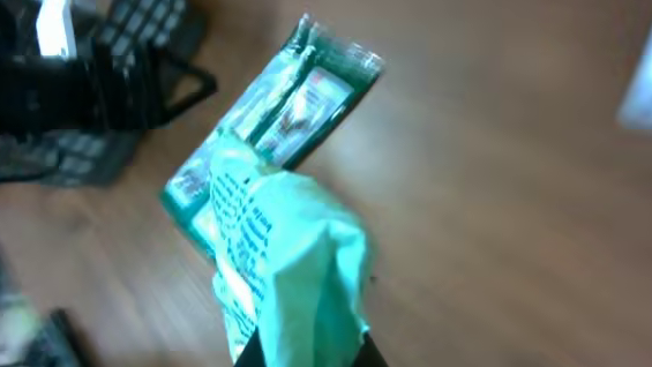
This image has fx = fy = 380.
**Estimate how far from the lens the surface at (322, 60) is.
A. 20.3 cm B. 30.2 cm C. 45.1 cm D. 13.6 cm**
C

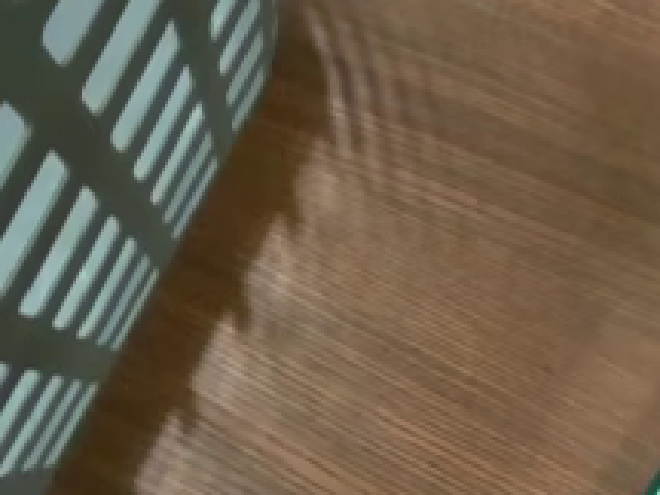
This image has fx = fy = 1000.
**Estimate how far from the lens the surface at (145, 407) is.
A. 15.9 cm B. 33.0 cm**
B

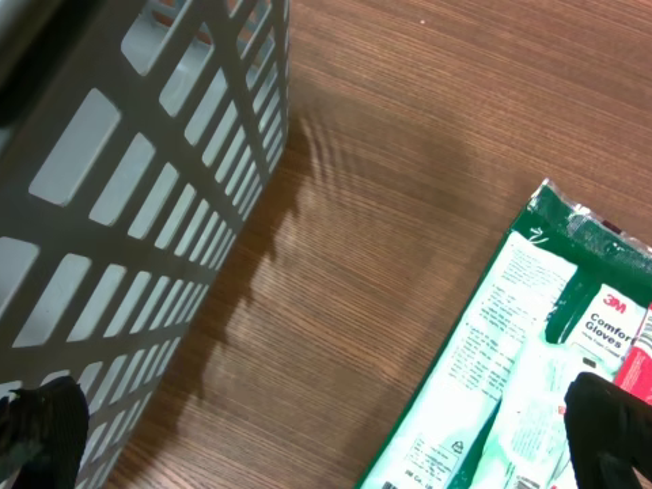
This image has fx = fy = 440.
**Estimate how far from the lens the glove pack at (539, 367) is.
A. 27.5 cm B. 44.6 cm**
A

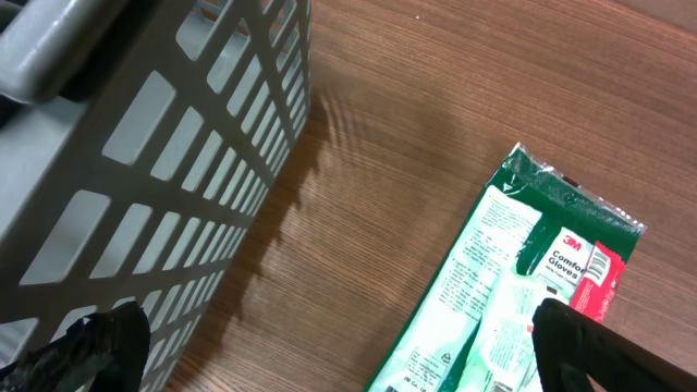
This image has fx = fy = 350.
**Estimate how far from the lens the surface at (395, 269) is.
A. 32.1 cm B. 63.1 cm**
A

